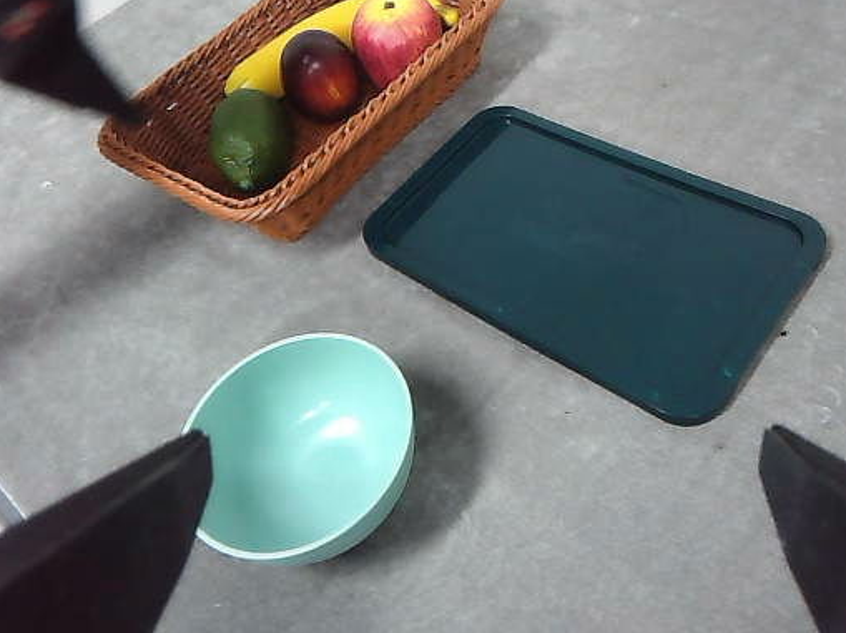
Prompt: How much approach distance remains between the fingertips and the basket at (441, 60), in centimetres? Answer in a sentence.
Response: The gripper's remaining advance to be level with the basket at (441, 60) is 44.7 centimetres.

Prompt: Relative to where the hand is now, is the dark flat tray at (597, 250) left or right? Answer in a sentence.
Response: To grasp the dark flat tray at (597, 250), the jaws have to slide right.

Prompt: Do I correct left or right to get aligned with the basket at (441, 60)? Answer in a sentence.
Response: For alignment with the basket at (441, 60), the direction of travel is left.

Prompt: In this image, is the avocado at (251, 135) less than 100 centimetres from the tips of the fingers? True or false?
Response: true

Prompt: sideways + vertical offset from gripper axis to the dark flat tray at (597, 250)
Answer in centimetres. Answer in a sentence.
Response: To line the gripper up with the dark flat tray at (597, 250) in its own frame, it should move 7.1 centimetres to the right and 8.6 centimetres down.

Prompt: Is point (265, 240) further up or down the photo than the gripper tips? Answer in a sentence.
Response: Point (265, 240) is further up in the photo.

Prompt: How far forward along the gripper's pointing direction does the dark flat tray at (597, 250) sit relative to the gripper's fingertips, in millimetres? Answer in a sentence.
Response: The axial distance from the jaws to the dark flat tray at (597, 250) is 342 millimetres.

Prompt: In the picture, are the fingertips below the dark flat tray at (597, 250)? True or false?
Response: True.

